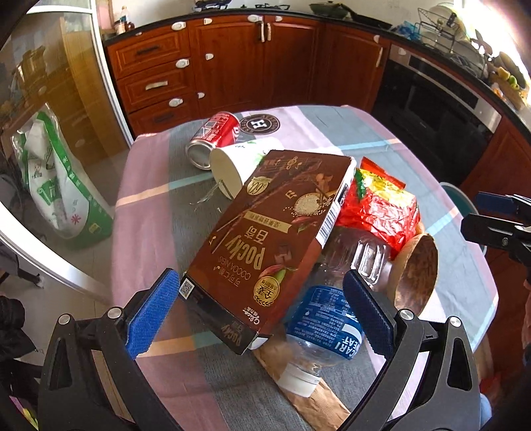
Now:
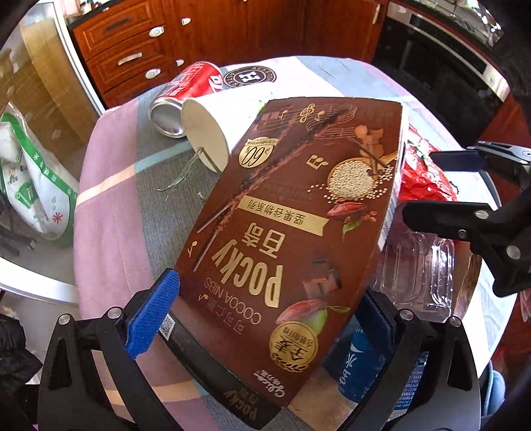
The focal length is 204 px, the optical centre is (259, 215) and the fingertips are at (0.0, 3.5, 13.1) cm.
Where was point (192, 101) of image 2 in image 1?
[219, 150]
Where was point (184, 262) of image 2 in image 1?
[206, 248]
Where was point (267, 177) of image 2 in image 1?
[263, 201]
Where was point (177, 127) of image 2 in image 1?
[207, 162]
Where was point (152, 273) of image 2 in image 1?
[177, 257]
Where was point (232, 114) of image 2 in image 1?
[244, 161]
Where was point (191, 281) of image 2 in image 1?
[210, 259]
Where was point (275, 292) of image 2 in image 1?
[259, 261]
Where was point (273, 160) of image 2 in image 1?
[267, 192]
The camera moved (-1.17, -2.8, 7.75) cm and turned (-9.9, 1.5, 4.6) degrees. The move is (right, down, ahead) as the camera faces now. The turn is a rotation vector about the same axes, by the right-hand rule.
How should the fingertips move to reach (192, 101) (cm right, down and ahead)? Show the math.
Same point in image 1: (219, 150)
Lens distortion: too large to triangulate
Depth by eye ≈ 12.6 cm
Right of the camera ≈ -4.9 cm
Down from the camera ≈ -8.2 cm
Offset = (right, down, depth) − fingertips = (-4.9, -8.2, 12.6) − (0.0, 3.5, 13.1) = (-4.9, -11.7, -0.5) cm
Between the fingers? no
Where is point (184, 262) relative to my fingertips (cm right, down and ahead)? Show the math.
Same point in image 1: (206, 248)
Lens distortion: small
Corrected for the turn = (206, 248) rotated by (9.9, -1.5, -4.6) degrees = (202, 217)
Shift in y = 217 − 262 = -45 px
Pixels from centre = 217 − 215 = 2 px
Depth = (focal length × move down − pixels from centre × move ahead) ÷ shift = (204 × (-2.8) − 2 × 7.75) ÷ (-45) = (-571.2 − 15.5) ÷ (-45) = -586.7 ÷ (-45) = 13.0 cm
Right of the camera ≈ -5.1 cm
Down from the camera ≈ 3.2 cm
Offset = (right, down, depth) − fingertips = (-5.1, 3.2, 13.0) − (0.0, 3.5, 13.1) = (-5.1, -0.3, -0.1) cm
Between the fingers? no
